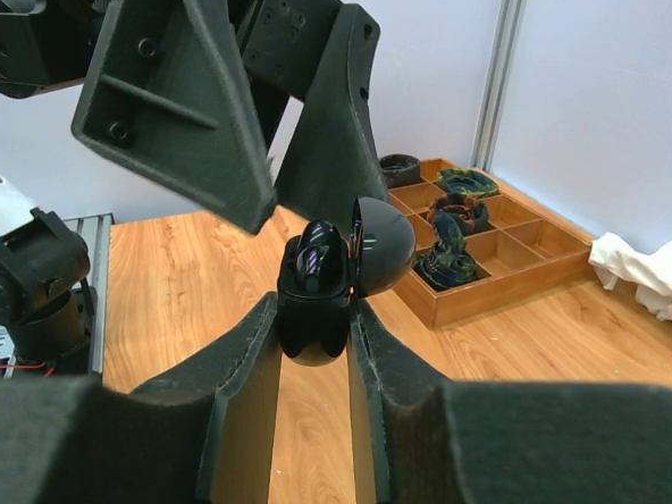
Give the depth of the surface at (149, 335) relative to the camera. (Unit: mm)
495 millimetres
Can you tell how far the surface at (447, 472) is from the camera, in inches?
1.5 inches
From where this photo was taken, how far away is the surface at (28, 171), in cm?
64.8 centimetres
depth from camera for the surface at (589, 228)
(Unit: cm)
73.8 centimetres
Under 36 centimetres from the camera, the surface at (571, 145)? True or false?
false
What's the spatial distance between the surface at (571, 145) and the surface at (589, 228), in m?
0.143 metres
